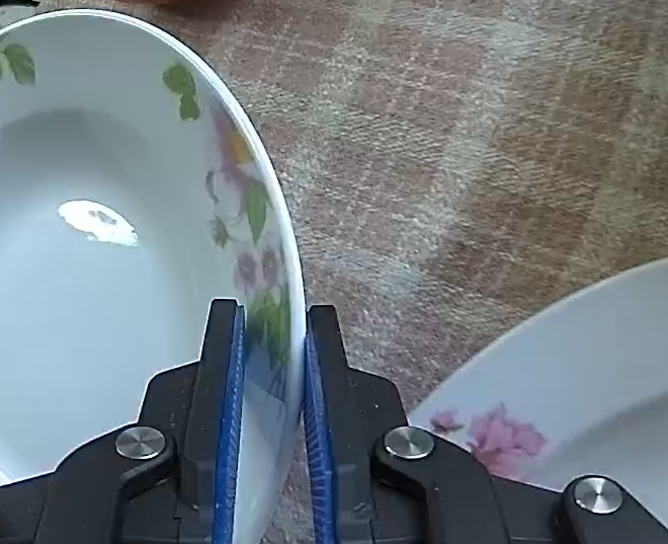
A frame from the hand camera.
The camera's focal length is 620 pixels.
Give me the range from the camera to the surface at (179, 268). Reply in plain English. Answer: It's 15.3 centimeters away.
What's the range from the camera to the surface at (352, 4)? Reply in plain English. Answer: Roughly 19.4 centimeters.
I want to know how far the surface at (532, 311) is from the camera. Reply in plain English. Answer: It's roughly 16.4 centimeters from the lens.
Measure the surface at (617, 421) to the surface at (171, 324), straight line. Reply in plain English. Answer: Best guess: 11.3 centimeters.
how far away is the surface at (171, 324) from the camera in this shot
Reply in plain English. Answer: 15.6 centimeters.
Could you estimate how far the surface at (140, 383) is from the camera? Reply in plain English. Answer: About 15.9 centimeters from the camera.
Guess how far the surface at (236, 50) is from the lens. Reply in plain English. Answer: I'd estimate 20.8 centimeters.
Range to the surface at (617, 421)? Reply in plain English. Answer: It's about 13.7 centimeters away.
